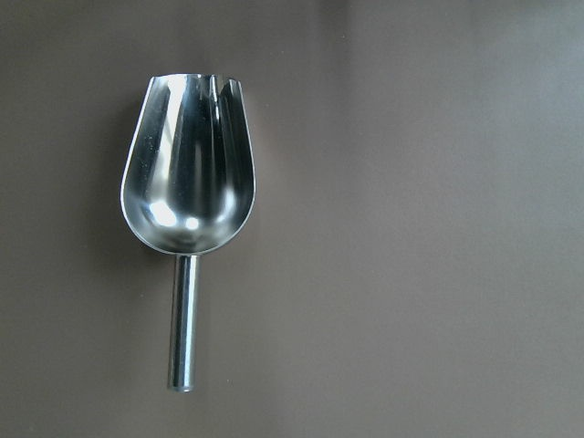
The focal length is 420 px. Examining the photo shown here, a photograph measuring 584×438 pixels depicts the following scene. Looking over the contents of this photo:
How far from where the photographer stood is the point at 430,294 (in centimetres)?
34.5

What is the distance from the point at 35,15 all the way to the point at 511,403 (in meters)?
0.502

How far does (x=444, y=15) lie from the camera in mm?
340

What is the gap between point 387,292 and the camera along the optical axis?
34.5 centimetres

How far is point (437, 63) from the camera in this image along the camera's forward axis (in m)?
0.341

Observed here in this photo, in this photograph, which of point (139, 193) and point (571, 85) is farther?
point (571, 85)

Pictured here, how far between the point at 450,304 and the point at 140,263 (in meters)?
0.256

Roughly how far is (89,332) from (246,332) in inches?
5.08

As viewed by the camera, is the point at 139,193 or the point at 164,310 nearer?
the point at 139,193

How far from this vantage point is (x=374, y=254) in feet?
1.130

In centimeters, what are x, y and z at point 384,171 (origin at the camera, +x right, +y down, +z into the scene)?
(7.4, -3.8, 34.3)

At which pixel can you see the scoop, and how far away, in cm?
(187, 197), 31.9 cm

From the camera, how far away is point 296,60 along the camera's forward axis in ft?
1.118

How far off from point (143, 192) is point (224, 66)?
121 mm

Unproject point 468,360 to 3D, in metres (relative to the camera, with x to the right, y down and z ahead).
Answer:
(0.144, 0.118, 0.346)

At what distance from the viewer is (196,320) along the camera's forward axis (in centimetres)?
34.6

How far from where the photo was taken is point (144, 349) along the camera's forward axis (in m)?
0.347
